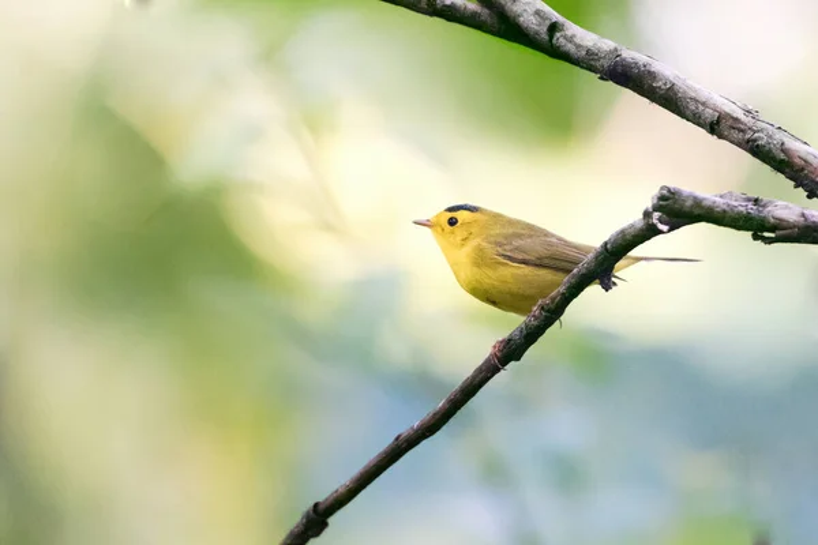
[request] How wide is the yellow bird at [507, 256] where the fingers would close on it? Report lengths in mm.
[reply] Around 36 mm.
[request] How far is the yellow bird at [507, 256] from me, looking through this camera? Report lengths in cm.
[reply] Around 54.9 cm.
